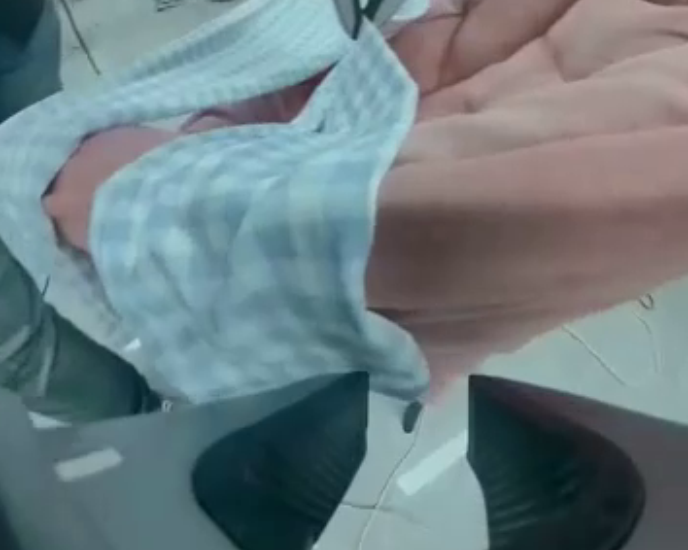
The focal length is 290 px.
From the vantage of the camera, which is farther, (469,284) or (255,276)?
(255,276)

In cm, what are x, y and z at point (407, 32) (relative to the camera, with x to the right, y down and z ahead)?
(8.9, -42.1, 40.0)

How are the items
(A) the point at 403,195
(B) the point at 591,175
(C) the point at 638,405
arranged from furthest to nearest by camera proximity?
(C) the point at 638,405
(A) the point at 403,195
(B) the point at 591,175

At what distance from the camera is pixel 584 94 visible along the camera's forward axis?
0.044 m

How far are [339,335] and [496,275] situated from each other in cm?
5.3

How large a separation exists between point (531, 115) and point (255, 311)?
10.1 centimetres

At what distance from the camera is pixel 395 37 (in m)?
0.413

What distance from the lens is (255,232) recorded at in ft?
0.280

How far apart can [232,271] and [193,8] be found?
136.22 inches

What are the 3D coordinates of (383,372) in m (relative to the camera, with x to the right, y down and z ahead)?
(0.014, 0.036, 0.107)

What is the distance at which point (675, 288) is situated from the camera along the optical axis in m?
0.818

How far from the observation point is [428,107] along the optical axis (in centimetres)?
43.4

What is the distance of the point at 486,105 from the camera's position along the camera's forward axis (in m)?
0.342

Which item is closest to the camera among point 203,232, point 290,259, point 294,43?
point 290,259

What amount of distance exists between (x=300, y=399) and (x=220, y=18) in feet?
1.763

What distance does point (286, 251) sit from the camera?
82 millimetres

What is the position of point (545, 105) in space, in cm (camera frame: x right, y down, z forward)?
(4.5, -3.9, 5.0)

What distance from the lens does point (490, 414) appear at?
8.8 centimetres

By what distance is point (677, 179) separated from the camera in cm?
3.0

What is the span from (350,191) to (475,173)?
0.095 feet

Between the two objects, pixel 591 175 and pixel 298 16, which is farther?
pixel 298 16

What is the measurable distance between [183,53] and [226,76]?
0.305ft

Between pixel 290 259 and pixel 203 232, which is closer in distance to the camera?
pixel 290 259
